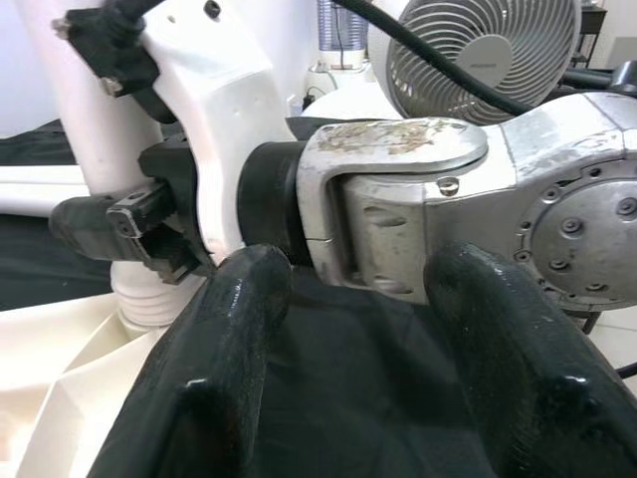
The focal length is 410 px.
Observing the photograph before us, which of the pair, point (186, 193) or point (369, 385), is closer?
point (186, 193)

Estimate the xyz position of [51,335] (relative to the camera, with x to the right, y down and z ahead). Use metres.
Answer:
(-0.142, 0.051, 0.210)

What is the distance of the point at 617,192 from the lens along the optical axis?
0.099m

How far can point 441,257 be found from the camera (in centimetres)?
9.7

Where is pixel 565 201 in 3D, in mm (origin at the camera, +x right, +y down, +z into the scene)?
(65, -10, 104)

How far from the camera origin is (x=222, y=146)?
0.127 m

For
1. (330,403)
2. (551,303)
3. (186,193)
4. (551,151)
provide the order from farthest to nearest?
(330,403) > (186,193) > (551,151) > (551,303)

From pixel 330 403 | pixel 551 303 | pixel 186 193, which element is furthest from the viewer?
pixel 330 403

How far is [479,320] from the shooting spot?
7.3 centimetres

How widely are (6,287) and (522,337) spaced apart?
317mm

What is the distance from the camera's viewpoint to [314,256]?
12.9cm

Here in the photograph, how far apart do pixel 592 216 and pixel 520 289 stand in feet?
0.170

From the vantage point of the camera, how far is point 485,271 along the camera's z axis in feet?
0.251

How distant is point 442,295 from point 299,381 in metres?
0.135

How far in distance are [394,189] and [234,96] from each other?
62 millimetres

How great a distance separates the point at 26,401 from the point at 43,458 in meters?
0.034

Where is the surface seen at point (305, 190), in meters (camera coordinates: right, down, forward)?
(-0.004, -0.014, 0.119)

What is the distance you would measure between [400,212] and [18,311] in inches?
8.46

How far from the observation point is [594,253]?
0.107m

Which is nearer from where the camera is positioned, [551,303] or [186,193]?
[551,303]

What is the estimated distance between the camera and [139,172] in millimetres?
159

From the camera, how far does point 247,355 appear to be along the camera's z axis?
0.065 meters

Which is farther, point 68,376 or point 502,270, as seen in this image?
point 68,376
